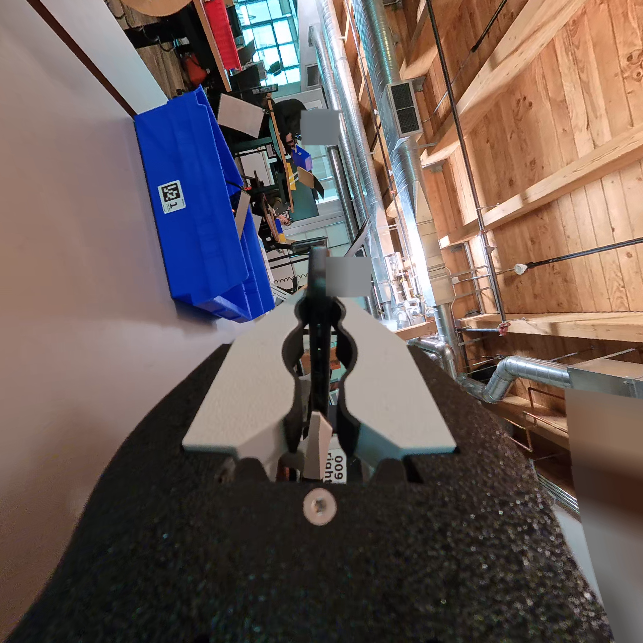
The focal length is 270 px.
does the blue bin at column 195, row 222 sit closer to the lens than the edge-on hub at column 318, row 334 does no
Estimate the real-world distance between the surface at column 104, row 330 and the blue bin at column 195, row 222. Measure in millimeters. 184mm
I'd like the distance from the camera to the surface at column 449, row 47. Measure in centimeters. 339.9cm
